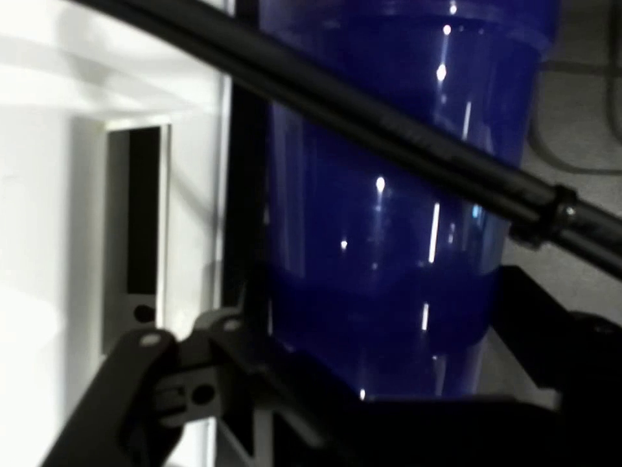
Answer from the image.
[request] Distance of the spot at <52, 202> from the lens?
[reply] Depth: 0.138 m.
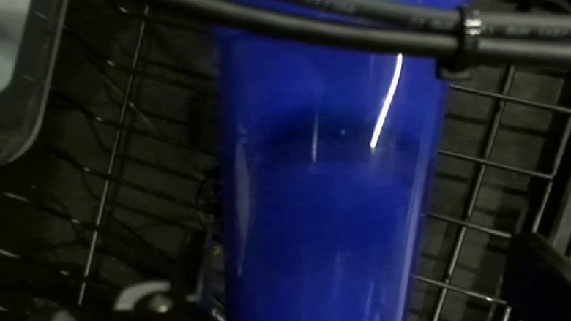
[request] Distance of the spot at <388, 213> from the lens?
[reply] Depth: 0.178 m.
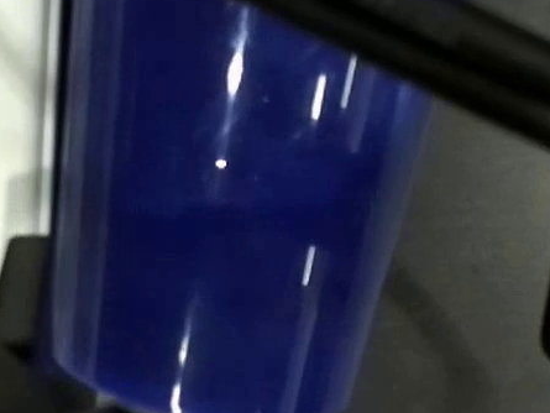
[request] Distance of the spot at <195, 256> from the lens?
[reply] Depth: 0.156 m.
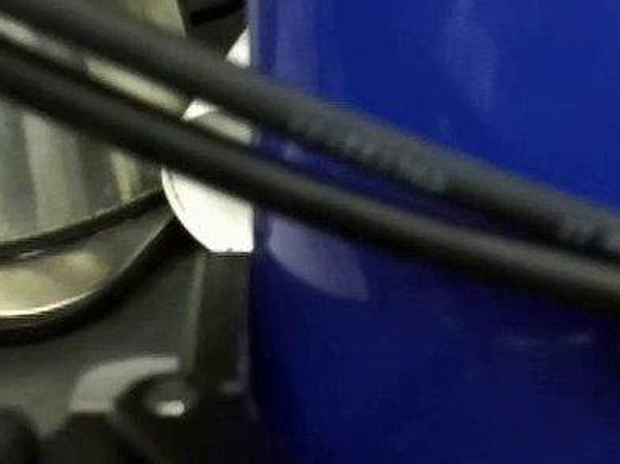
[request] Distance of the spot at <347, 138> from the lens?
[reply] Depth: 0.103 m.
